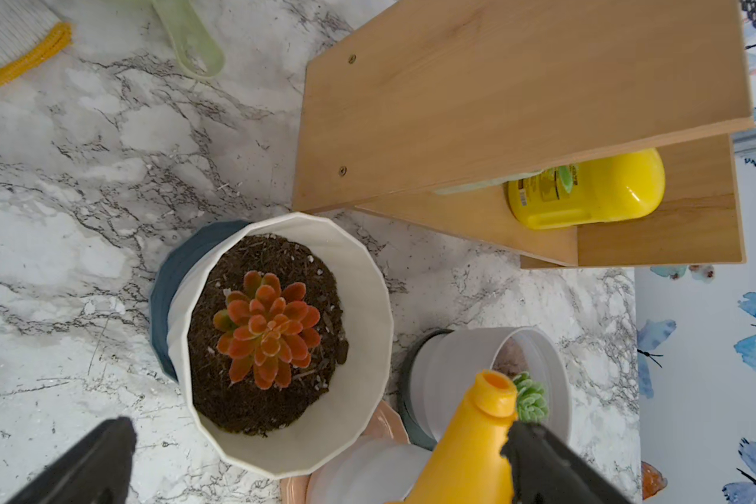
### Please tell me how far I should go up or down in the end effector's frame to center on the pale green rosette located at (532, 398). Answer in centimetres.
Down: 20.6 cm.

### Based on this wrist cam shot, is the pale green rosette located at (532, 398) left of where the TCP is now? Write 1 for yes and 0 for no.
0

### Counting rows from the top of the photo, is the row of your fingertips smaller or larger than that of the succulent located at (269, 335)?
Larger.

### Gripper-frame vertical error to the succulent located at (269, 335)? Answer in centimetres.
Down: 8.0 cm.

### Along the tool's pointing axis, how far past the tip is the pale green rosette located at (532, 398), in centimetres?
18.3 cm.

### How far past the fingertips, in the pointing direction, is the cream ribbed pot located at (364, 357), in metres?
0.146 m.

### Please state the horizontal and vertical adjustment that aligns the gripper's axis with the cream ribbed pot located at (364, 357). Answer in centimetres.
Right: 3.2 cm; down: 12.2 cm.

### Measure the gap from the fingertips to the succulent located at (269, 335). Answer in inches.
5.8 in.

